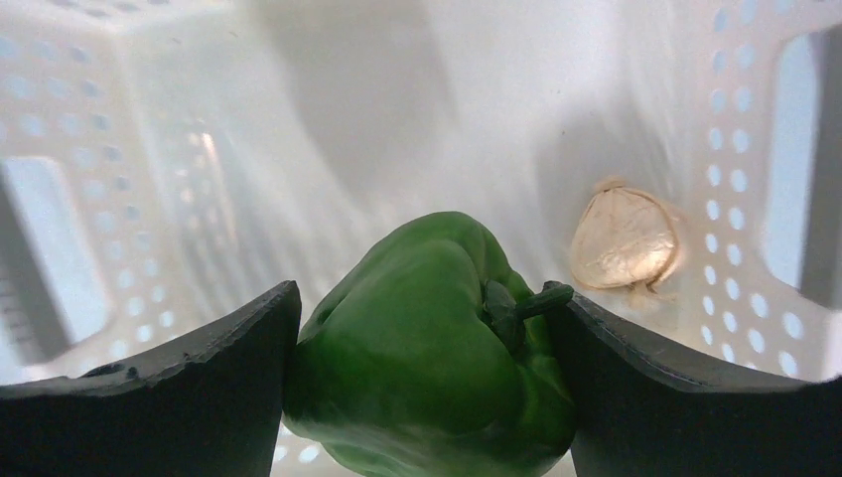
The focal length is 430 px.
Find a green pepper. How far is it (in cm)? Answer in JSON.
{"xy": [425, 392], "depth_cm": 9.0}
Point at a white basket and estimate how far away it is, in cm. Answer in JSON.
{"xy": [237, 133], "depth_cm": 21.5}
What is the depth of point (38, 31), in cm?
17.4
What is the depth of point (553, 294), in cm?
12.7
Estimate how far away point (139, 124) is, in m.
0.219
